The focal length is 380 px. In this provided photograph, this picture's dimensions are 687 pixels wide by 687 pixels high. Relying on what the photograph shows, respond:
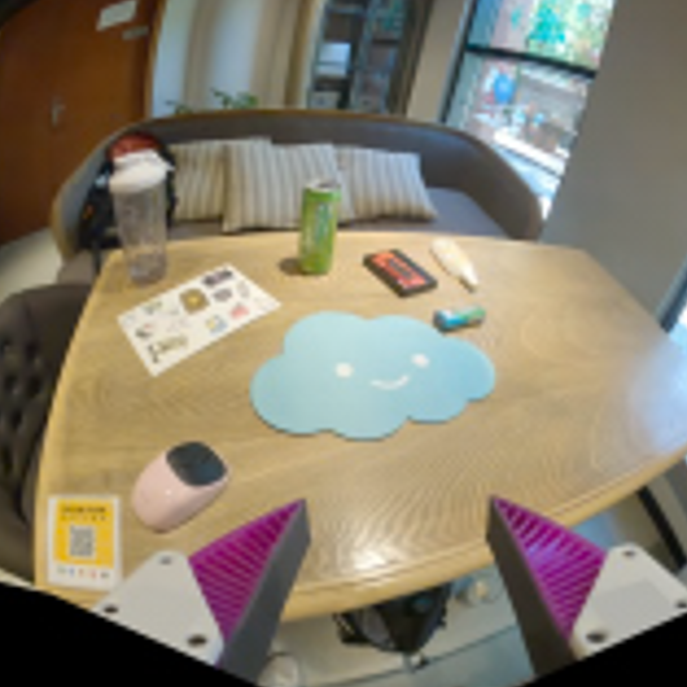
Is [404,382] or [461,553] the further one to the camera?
[404,382]

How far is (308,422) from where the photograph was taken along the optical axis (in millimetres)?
408

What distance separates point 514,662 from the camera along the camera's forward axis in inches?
25.42

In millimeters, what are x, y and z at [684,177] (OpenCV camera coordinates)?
(1088, -576, 766)

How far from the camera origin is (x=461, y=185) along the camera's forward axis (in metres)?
1.63

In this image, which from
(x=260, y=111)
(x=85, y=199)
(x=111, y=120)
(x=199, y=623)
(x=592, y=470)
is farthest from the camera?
(x=111, y=120)

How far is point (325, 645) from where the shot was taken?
28.01 inches

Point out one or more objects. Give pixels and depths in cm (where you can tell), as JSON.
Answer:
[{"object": "green can", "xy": [321, 229], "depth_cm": 57.0}, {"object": "yellow card", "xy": [80, 540]}, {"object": "blue cloud-shaped mat", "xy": [369, 378], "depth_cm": 46.5}, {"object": "pink mouse", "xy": [181, 487], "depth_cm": 30.7}, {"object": "wooden table", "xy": [557, 417], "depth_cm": 44.2}]

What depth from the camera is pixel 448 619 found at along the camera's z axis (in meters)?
0.76

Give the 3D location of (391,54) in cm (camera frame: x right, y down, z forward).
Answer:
(29.3, -229.4, 236.0)

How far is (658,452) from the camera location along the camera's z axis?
0.40 meters

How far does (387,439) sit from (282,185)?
110.4 centimetres

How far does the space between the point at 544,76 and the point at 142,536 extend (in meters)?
2.34

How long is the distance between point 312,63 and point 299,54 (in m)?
0.17

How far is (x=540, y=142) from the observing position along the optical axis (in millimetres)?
1636

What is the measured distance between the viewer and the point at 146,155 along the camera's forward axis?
1.500 feet

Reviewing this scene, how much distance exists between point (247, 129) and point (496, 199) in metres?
1.10

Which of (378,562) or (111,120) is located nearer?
(378,562)
